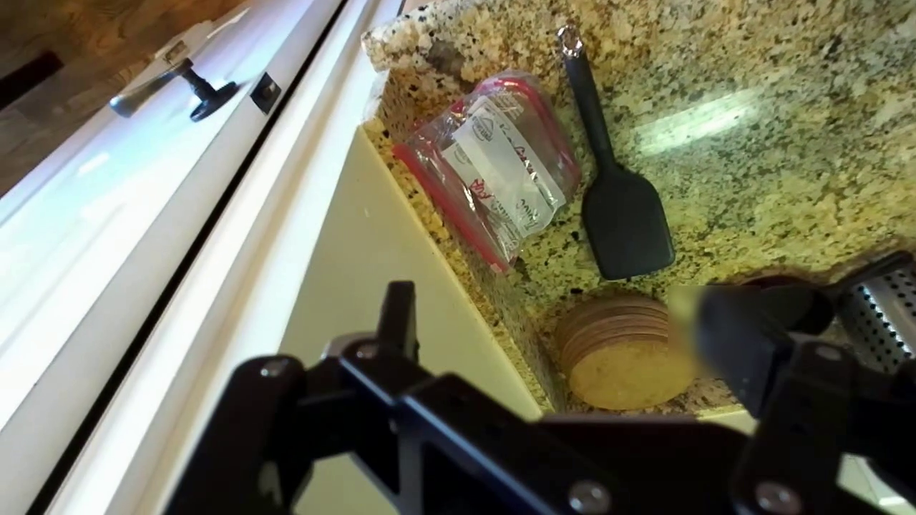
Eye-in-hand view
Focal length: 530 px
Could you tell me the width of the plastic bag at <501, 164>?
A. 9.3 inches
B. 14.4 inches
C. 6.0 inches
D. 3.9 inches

C

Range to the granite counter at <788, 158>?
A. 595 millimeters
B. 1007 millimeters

A

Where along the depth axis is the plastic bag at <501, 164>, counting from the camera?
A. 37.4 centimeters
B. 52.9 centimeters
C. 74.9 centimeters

B

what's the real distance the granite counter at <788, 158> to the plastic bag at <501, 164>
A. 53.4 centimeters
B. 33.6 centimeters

B

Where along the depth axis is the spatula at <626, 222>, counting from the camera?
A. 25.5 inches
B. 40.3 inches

A

